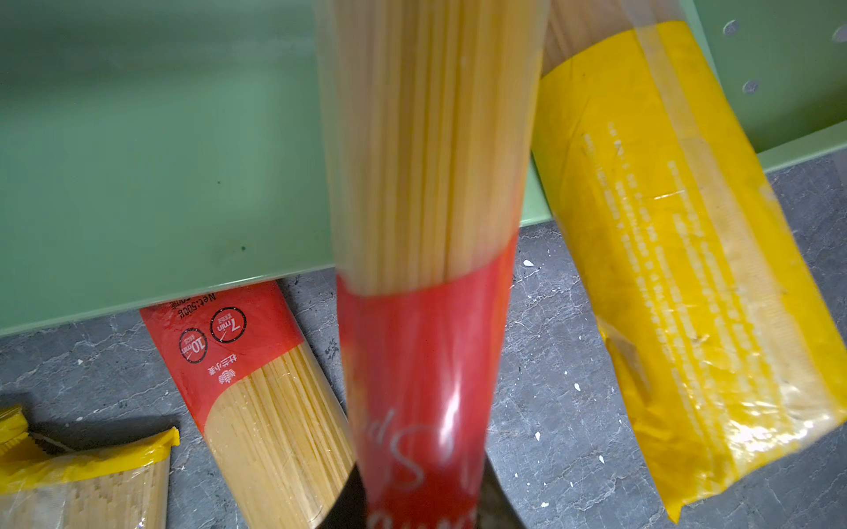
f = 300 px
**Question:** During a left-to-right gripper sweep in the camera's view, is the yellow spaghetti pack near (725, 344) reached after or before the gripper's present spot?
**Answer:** after

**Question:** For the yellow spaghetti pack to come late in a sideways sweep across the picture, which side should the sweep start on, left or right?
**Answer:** left

